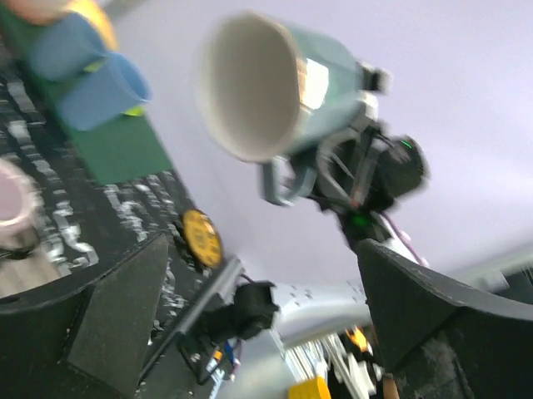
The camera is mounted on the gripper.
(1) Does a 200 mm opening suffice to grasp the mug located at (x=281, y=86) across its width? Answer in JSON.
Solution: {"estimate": true}
